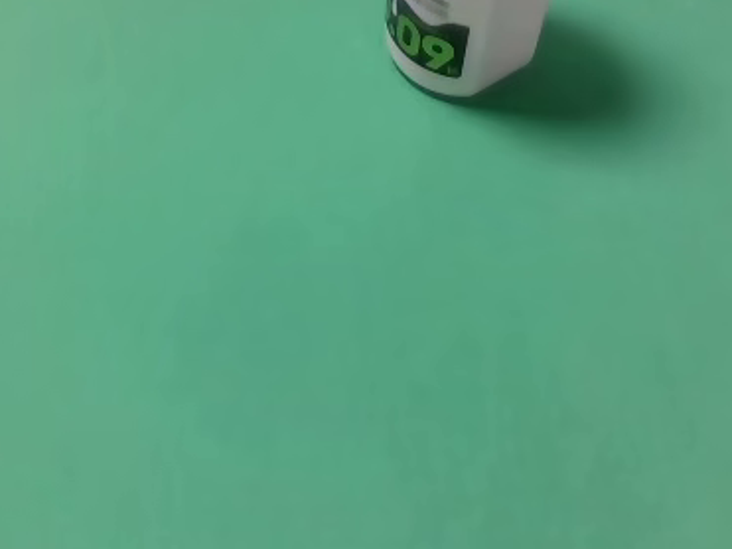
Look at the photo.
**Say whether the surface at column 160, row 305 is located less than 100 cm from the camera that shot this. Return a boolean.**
True

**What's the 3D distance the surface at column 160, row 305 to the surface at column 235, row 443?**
~5.4 cm.

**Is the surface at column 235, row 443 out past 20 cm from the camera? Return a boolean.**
True

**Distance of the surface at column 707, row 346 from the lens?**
~39.3 cm.

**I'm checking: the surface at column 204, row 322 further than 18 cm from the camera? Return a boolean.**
True

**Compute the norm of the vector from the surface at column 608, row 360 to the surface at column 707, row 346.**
~3.3 cm.

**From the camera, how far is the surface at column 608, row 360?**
~38.8 cm.

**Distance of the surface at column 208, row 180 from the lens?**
~41.3 cm.

